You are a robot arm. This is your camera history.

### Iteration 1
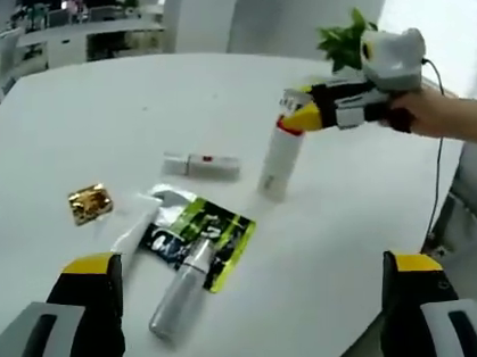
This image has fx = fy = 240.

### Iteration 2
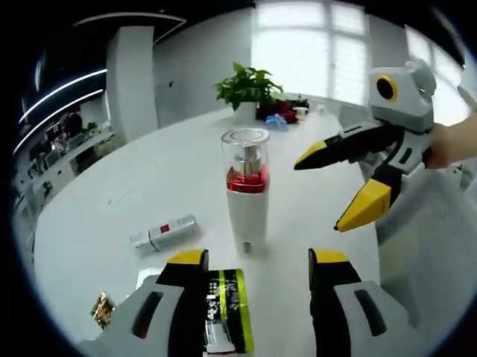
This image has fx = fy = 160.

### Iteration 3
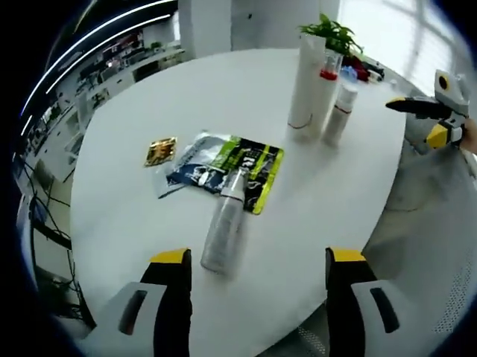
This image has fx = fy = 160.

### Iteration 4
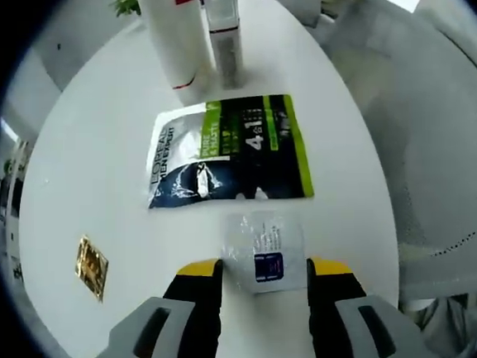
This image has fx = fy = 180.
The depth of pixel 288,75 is 0.199 m.
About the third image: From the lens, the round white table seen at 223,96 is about 0.365 m away.
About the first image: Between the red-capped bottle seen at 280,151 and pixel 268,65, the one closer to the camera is the red-capped bottle seen at 280,151.
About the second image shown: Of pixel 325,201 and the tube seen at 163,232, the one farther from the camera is pixel 325,201.
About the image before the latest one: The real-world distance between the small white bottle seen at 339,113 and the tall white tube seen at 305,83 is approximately 0.074 m.
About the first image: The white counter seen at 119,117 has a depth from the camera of 0.490 m.
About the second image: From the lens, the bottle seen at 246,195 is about 0.140 m away.
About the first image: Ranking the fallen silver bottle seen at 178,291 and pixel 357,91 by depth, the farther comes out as pixel 357,91.
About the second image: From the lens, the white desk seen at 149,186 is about 0.351 m away.
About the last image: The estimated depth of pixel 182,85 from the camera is 0.161 m.
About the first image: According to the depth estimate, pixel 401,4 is 1.409 m from the camera.
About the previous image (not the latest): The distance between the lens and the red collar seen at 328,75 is 0.181 m.
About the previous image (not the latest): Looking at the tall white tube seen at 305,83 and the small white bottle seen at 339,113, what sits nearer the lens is the tall white tube.
